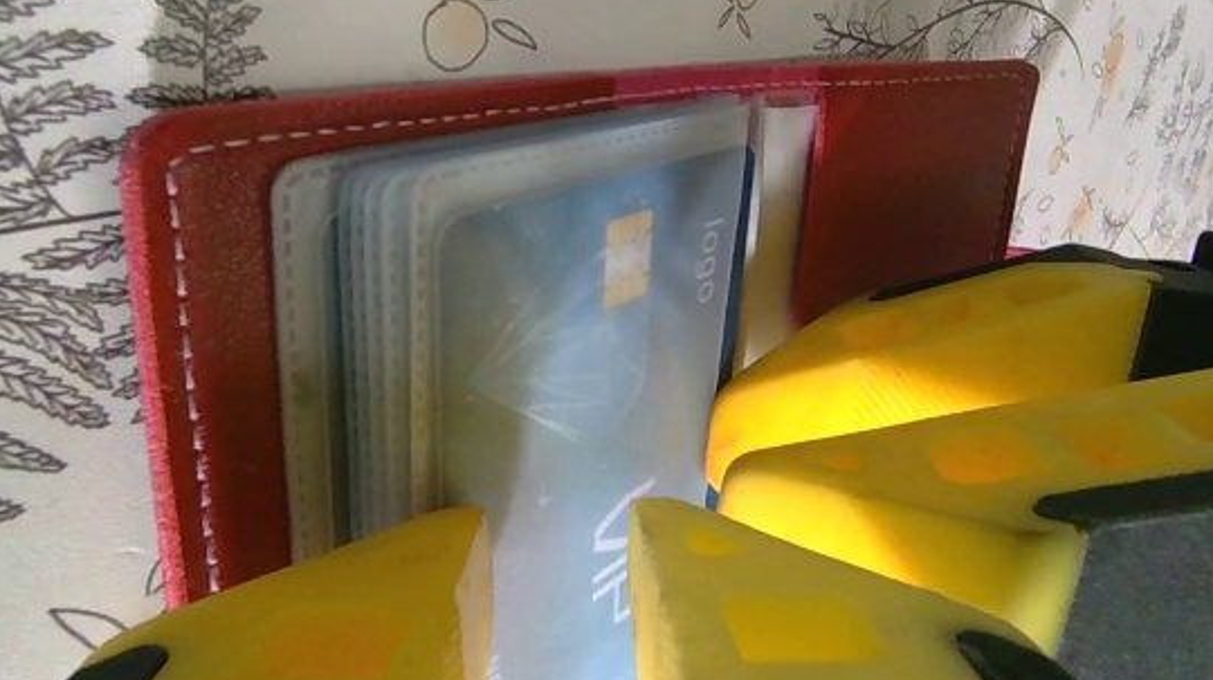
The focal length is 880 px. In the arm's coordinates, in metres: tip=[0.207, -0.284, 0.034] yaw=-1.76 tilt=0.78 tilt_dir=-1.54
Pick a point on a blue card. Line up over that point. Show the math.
Blue card: at (582, 326)
Spot straight below the gripper: (508, 513)
Error right in the picture ≈ 0.012 m
Error up in the picture ≈ 0.020 m
Picture right, in the arm's axes = (cos(yaw), sin(yaw)) = (cos(-1.76), sin(-1.76)) = (-0.188, -0.982)
Picture up, in the arm's axes = (-sin(yaw), cos(yaw)) = (0.982, -0.188)
Move = error right · picture right + error up · picture up = 0.012 · (-0.188, -0.982) + 0.020 · (0.982, -0.188) = (0.017, -0.016) m
Target = tip + move = (0.207, -0.284) + (0.017, -0.016) = (0.224, -0.300) m
Length of the move = √(0.017² + (-0.016)²) = 0.023 m
Lined up to begin with (within 0.02 m)? 0.023 ≥ 0.02, so no
